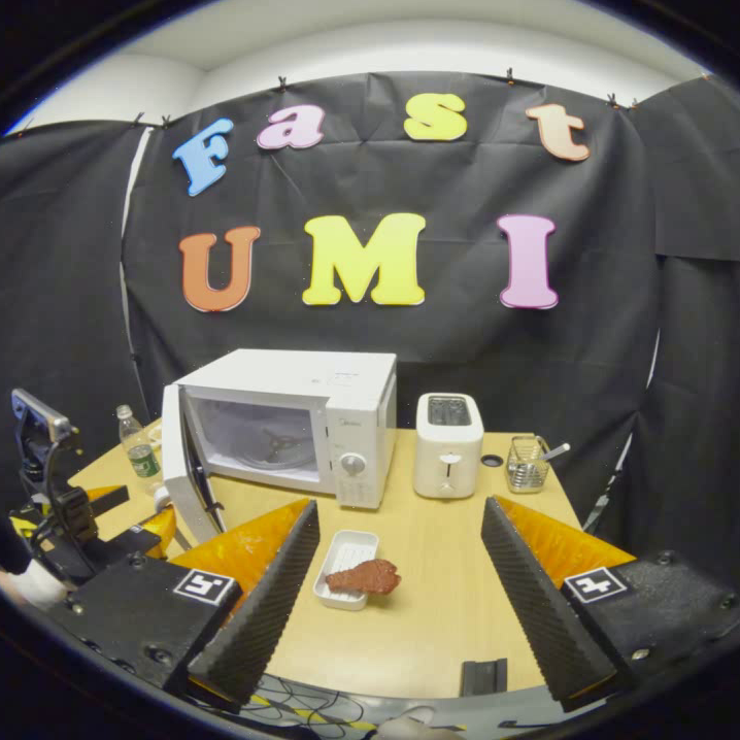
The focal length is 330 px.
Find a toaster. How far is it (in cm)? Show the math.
Pixel: (449, 445)
Opposite edges: (416, 444), (481, 447)
Size in pixels = √((481 − 416)² + (447 − 444)²) = 65 px
Real size ≈ 11.8 cm
Depth = focal length × real size ÷ size in pixels = 330 × 11.8 ÷ 65 = 59.9 cm
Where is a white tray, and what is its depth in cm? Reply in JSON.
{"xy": [341, 560], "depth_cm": 42.6}
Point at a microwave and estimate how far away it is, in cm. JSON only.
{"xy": [287, 426], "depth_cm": 76.3}
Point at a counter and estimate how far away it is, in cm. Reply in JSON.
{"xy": [436, 607], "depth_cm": 34.7}
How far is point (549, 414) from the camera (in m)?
0.905
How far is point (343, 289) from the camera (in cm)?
92.3
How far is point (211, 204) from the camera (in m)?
0.832
